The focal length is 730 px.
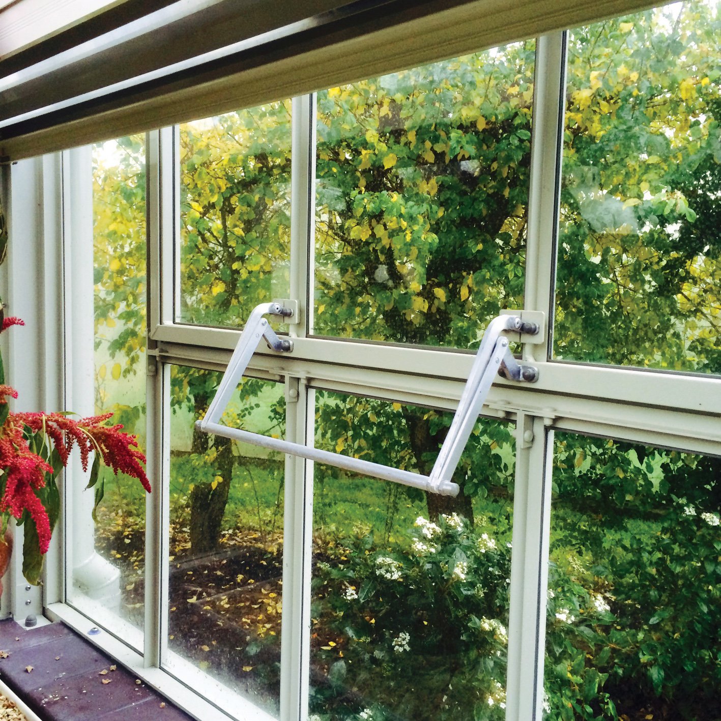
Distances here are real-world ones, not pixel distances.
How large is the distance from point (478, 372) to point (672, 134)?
0.51 meters

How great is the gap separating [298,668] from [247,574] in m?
0.32

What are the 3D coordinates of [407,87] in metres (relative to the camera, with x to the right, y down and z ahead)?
(0.10, -0.60, 1.61)

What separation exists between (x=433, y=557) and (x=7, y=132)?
207cm

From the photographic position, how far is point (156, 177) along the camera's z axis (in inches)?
88.3

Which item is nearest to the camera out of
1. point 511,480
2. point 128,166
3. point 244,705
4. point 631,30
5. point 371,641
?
point 631,30

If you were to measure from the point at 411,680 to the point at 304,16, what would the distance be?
1431 mm

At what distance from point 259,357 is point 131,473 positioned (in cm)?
54

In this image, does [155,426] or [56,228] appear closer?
[155,426]

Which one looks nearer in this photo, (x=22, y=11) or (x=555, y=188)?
(x=555, y=188)

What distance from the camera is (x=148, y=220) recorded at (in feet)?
7.52

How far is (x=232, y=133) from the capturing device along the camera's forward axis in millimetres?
2049

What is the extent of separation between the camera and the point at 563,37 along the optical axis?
133 cm

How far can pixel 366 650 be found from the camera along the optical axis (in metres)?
1.77

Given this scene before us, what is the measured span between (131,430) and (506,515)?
4.99 ft

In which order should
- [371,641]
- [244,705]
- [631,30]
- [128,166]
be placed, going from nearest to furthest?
[631,30] < [371,641] < [244,705] < [128,166]

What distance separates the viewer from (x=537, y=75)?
4.46 ft

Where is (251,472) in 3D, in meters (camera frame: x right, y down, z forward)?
(-0.31, 0.32, 2.09)

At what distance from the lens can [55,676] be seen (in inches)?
94.3

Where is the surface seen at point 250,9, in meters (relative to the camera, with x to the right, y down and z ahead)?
(-0.22, -0.69, 1.42)

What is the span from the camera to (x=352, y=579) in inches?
71.1

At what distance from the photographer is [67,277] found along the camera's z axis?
2.80 meters

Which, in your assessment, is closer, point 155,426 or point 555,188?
point 555,188
